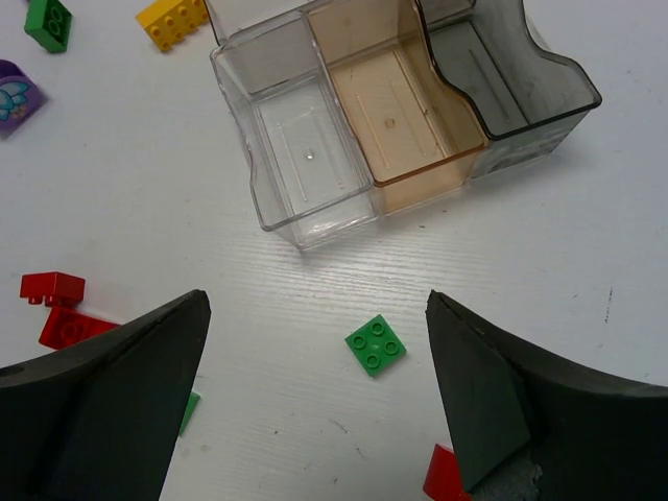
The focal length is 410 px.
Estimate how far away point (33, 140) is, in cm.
40.2
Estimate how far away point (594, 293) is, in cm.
29.1
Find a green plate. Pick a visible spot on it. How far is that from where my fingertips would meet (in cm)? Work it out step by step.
Where the fingertips would meet: pixel (316, 302), depth ≈ 14.9 cm
Green plate: pixel (375, 346), depth ≈ 28.8 cm
Ahead = object depth - fingertip depth = 28.8 - 14.9 = 13.9 cm
Right of the fingertips ≈ 3.5 cm
Down from the fingertips ≈ 4.6 cm
Straight-line distance = √(ahead² + right² + down²) = √(13.9² + 3.5² + 4.6²) = 15.1 cm
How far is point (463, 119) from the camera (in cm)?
28.4
